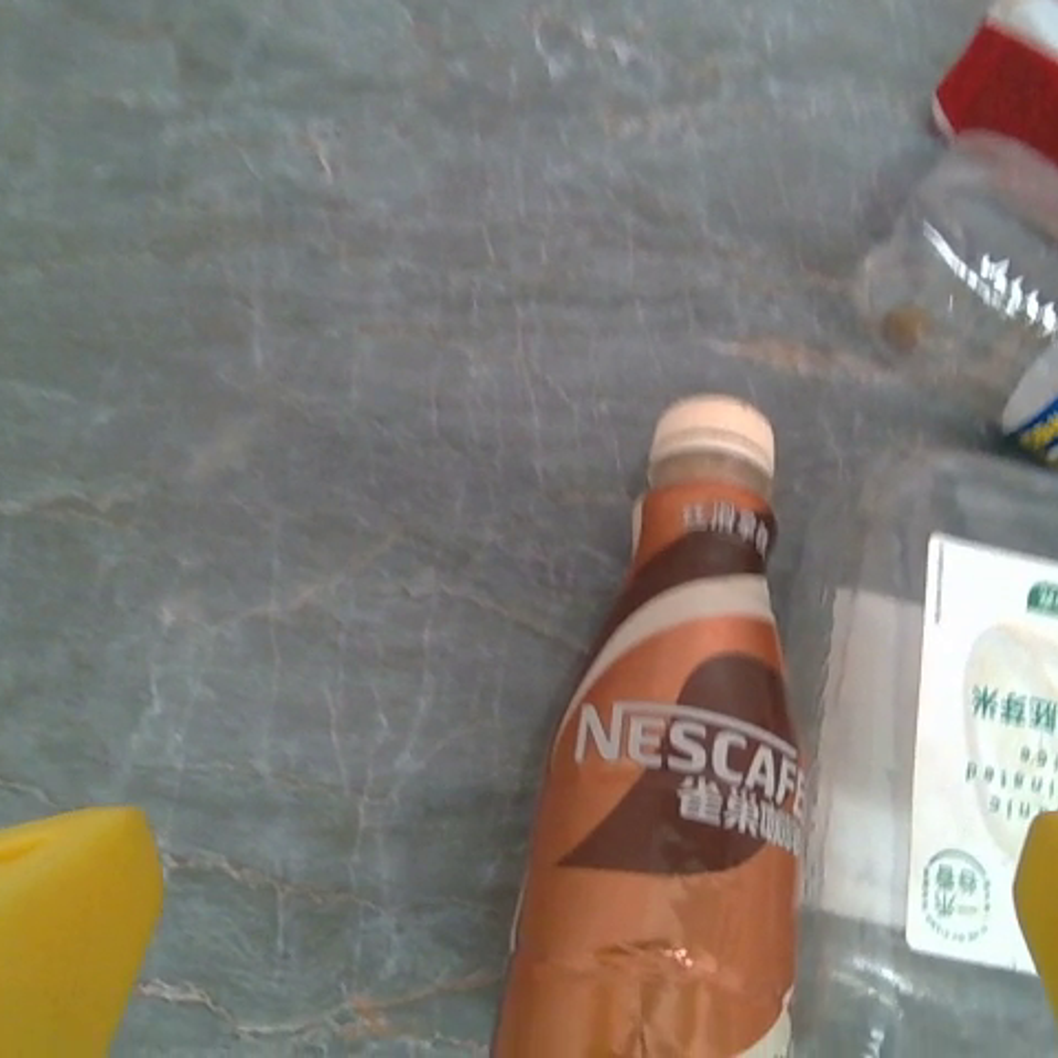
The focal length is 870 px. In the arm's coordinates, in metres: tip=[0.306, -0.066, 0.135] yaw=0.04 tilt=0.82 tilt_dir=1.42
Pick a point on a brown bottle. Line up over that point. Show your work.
Brown bottle: pixel (657, 904)
Where the gripper would land: (495, 847)
Offset right in the picture ≈ 0.025 m
Offset up in the picture ≈ -0.010 m
Picture right, in the arm's axes = (cos(yaw), sin(yaw)) = (cos(0.04), sin(0.04)) = (0.999, 0.040)
Picture up, in the arm's axes = (-sin(yaw), cos(yaw)) = (-0.040, 0.999)
Move = offset right × picture right + offset up × picture up = 0.025 × (0.999, 0.040) + (-0.010) × (-0.040, 0.999) = (0.025, -0.009) m
New position = tip + move = (0.306, -0.066) + (0.025, -0.009) = (0.331, -0.075) m
Length of the move = √(0.025² + (-0.009)²) = 0.027 m
Lined up before moving (within 0.02 m)? 0.027 ≥ 0.02, so no
